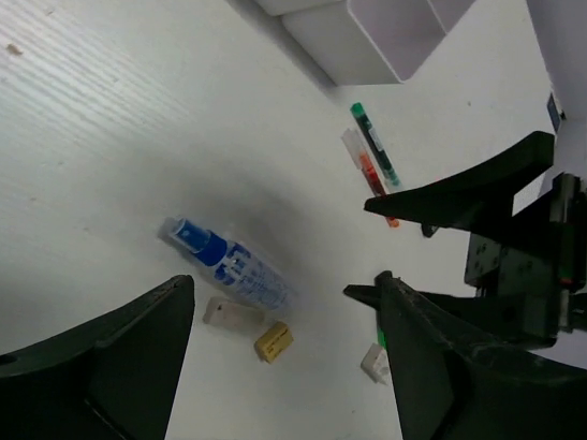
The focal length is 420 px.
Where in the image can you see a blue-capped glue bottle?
(229, 277)

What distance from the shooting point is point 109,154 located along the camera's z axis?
267 millimetres

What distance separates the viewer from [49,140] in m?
0.244

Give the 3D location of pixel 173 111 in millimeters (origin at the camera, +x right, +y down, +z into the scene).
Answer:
(-82, -74, 291)

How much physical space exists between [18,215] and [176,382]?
0.556ft

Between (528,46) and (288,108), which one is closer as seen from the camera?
(288,108)

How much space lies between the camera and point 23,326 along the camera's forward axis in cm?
24.8

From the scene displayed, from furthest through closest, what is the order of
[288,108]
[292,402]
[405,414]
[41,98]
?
1. [292,402]
2. [288,108]
3. [41,98]
4. [405,414]

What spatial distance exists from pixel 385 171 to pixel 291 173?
136 mm

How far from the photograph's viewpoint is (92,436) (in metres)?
0.078

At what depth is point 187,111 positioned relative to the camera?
29.9cm

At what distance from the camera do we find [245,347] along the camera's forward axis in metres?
0.370

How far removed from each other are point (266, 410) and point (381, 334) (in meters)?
0.183

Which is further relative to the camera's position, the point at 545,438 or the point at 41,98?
the point at 41,98

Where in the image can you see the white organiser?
(363, 19)

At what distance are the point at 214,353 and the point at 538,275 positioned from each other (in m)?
0.252

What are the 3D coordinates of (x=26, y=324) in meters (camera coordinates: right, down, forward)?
(-0.159, 0.062, 0.249)

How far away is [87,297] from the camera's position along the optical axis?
0.271 metres

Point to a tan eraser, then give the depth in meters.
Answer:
(272, 341), 0.377 meters

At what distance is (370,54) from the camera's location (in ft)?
1.071
